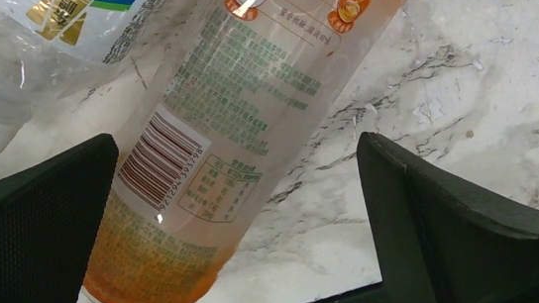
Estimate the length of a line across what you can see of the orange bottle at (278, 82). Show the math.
Physical span ≈ 5.3 cm
Edges: (195, 39), (328, 109)
Span in the image = √((328 − 195)² + (109 − 39)²) = 150 px
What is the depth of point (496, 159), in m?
0.219
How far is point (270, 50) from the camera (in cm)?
13.2
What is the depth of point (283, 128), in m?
0.143
